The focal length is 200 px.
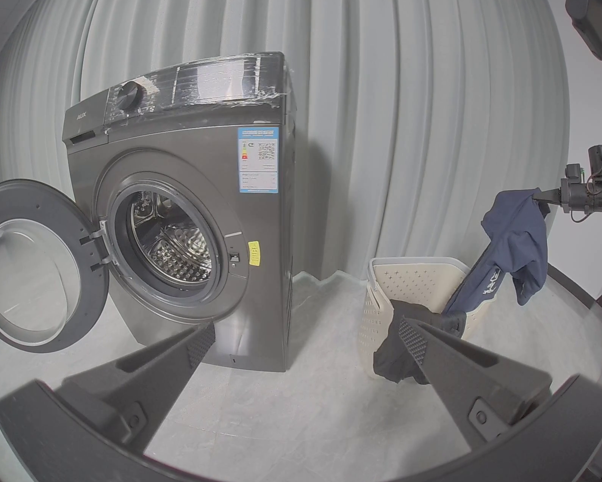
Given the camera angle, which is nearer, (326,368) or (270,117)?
(270,117)

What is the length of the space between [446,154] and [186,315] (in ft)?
4.070

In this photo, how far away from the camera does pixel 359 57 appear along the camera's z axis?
0.638m

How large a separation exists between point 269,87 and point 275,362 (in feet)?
2.235

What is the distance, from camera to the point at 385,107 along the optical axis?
679 millimetres

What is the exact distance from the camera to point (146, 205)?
24.48 inches

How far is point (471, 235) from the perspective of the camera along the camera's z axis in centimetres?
101.7

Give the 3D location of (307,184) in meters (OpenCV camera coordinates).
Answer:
(0.028, -0.265, 0.901)

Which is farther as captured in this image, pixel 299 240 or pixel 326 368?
pixel 299 240

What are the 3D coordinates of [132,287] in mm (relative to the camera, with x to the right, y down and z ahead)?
(-488, 143, 462)

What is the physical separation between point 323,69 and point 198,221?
789 mm

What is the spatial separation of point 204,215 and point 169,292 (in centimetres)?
28.6

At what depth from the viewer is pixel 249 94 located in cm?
24.5

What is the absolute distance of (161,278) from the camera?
0.505 meters

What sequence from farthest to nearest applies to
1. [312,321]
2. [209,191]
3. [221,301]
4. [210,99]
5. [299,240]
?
[299,240]
[312,321]
[221,301]
[209,191]
[210,99]

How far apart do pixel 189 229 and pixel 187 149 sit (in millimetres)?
480

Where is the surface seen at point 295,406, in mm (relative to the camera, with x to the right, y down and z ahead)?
(-18, 503, 501)

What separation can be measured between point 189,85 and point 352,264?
1.032 m

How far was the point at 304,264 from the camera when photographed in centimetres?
109.3

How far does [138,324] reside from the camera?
1.732 feet

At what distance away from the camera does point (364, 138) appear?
31.25 inches

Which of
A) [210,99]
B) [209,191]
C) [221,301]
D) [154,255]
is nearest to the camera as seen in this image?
[210,99]

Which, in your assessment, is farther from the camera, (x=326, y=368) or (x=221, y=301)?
(x=326, y=368)
